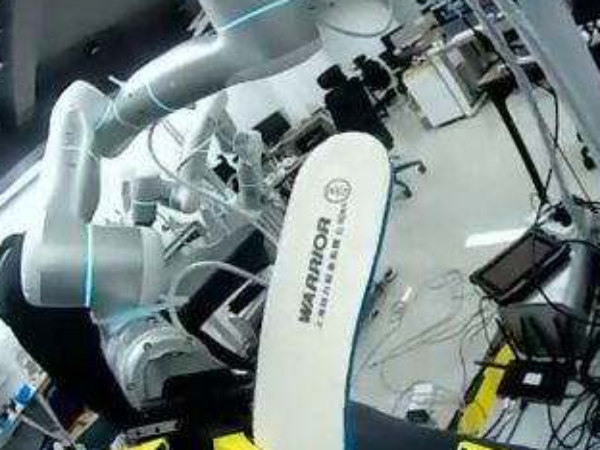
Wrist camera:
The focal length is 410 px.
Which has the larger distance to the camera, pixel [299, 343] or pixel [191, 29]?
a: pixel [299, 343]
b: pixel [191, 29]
b
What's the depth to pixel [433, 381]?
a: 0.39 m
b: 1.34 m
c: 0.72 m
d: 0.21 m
b
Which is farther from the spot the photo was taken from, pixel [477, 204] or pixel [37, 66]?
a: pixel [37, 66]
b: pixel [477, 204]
a
